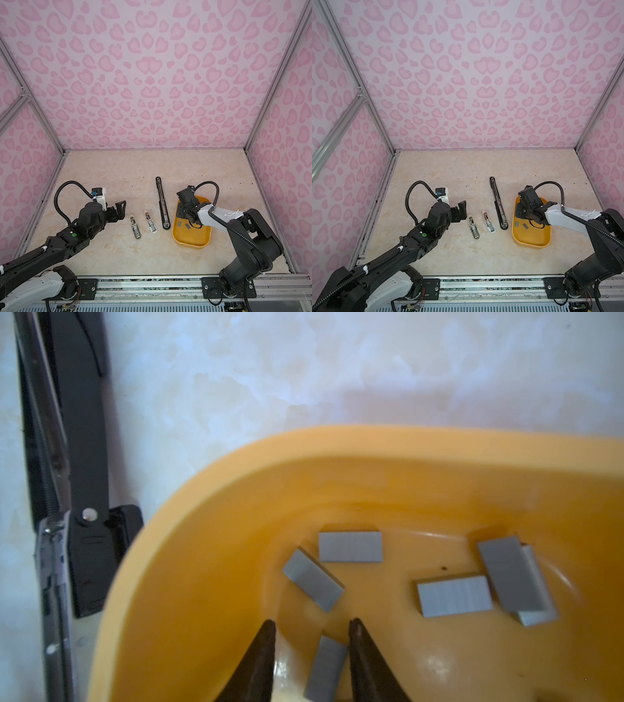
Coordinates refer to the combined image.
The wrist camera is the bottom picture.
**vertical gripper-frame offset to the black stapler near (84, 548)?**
up: 0.028m

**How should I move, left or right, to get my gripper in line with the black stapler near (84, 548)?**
left

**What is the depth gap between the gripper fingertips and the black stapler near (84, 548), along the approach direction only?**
0.019m

